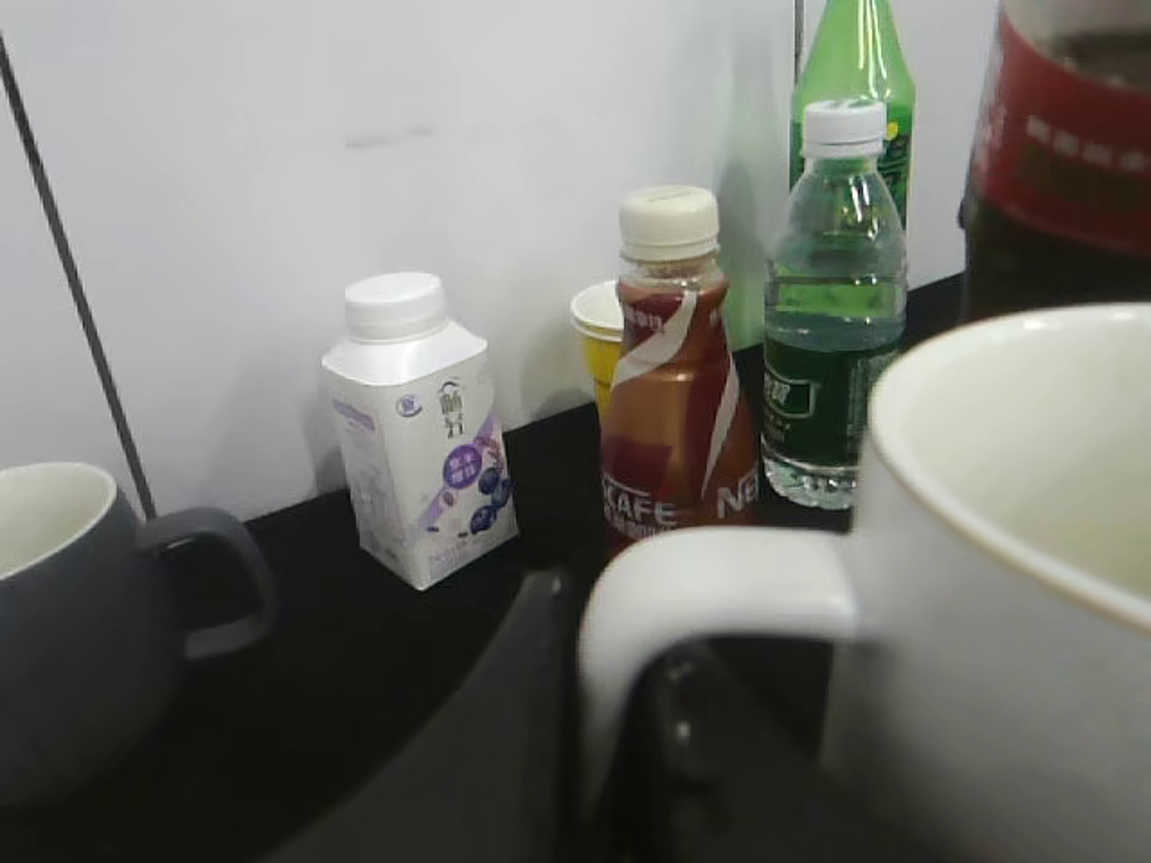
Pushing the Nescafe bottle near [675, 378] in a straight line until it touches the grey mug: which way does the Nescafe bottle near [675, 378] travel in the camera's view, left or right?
left
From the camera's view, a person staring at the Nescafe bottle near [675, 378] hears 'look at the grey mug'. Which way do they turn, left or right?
left
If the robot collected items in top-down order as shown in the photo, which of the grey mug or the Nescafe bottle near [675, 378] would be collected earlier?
the Nescafe bottle
